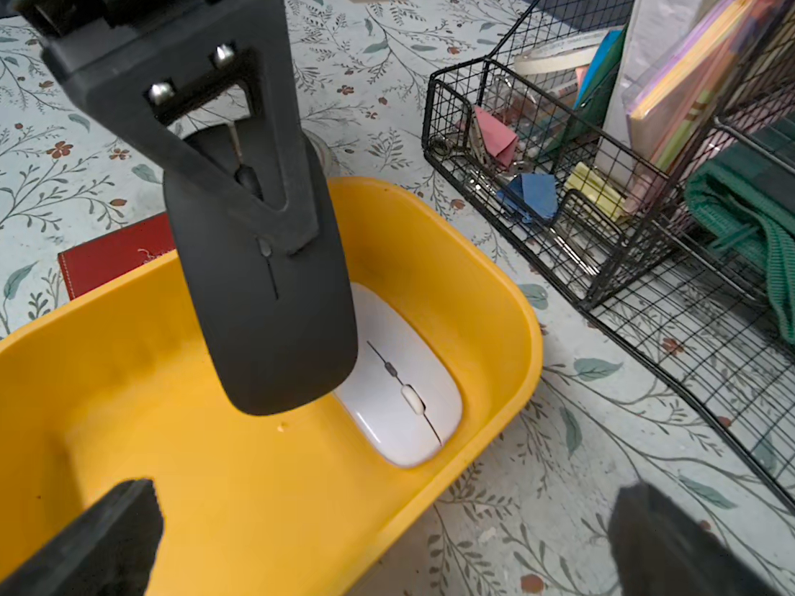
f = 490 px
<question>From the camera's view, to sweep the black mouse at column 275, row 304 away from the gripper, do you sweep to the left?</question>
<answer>yes</answer>
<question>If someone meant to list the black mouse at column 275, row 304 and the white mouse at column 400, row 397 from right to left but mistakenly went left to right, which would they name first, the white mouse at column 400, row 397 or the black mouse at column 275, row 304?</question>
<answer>the black mouse</answer>
